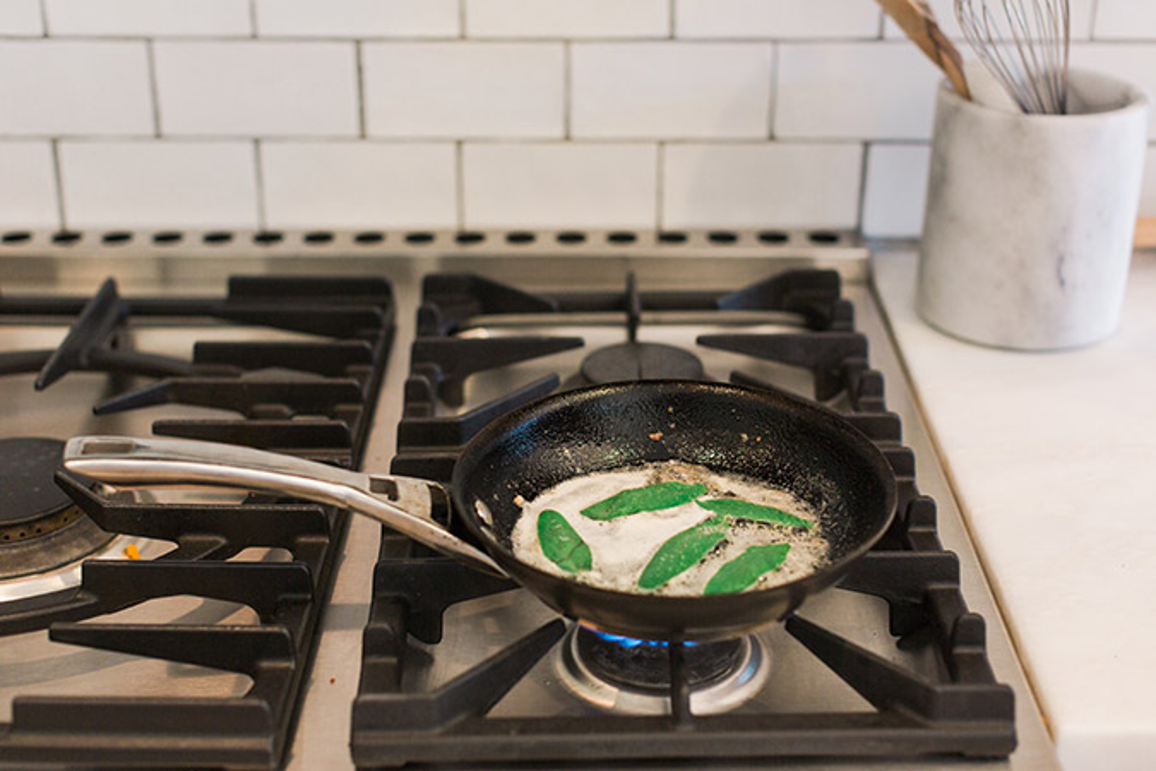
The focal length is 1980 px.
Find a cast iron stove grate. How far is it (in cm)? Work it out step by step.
Location: (600, 739)
Endpoints: (384, 538), (980, 621)
Size in the image = √((980 - 384)² + (621 - 538)²) = 602 px
True size ≈ 27.5 cm
Depth = focal length × true size / size in the image = 1980 × 27.5 / 602 = 90.4 cm
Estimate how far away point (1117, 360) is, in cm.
123.0
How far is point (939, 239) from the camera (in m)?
1.250
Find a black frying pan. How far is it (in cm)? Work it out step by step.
Location: (579, 449)
Endpoints: (65, 463), (894, 497)
Size in the image = √((894 - 65)² + (497 - 463)²) = 830 px
True size ≈ 41.1 cm
Depth = focal length × true size / size in the image = 1980 × 41.1 / 830 = 98.0 cm
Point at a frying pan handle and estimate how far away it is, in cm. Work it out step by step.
Location: (273, 478)
Endpoints: (71, 441), (502, 571)
Size in the image = √((502 - 71)² + (571 - 441)²) = 450 px
True size ≈ 20.8 cm
Depth = focal length × true size / size in the image = 1980 × 20.8 / 450 = 91.5 cm
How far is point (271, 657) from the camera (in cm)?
91.1
